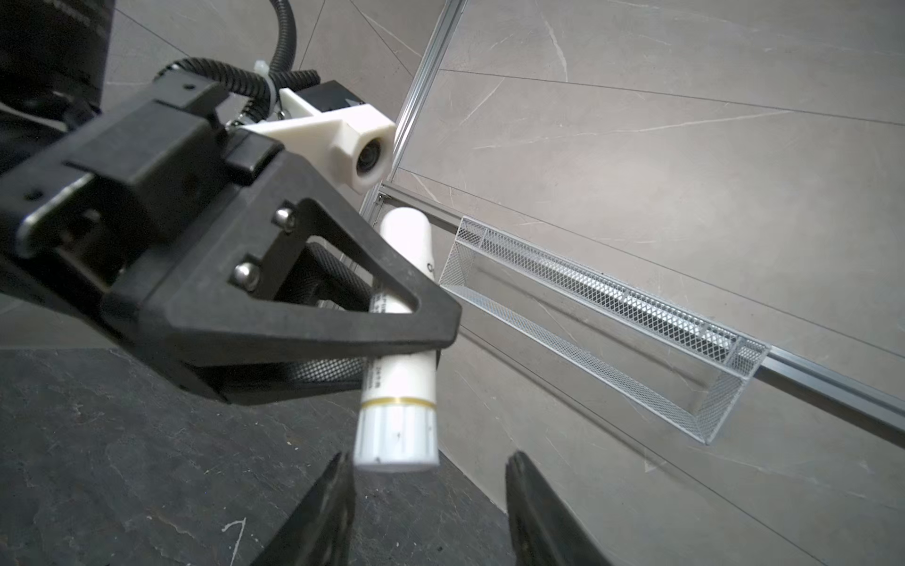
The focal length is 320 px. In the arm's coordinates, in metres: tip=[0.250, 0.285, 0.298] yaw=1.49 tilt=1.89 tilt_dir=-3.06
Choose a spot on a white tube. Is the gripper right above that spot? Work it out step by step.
White tube: pixel (399, 392)
Going straight down, the gripper lands at: (428, 464)
Offset right in the picture: about -0.017 m
Offset up in the picture: about 0.005 m
Picture right, in the arm's axes = (cos(yaw), sin(yaw)) = (cos(1.49), sin(1.49)) = (0.081, 0.997)
Picture up, in the arm's axes = (-sin(yaw), cos(yaw)) = (-0.997, 0.081)
Move = offset right * picture right + offset up * picture up = -0.017 * (0.081, 0.997) + 0.005 * (-0.997, 0.081) = (-0.006, -0.017) m
Target = tip + move = (0.250, 0.285) + (-0.006, -0.017) = (0.244, 0.268) m
Distance to move = sqrt((-0.006)^2 + (-0.017)^2) = 0.018 m
Lined up (within 0.02 m)? 0.018 < 0.02, so yes
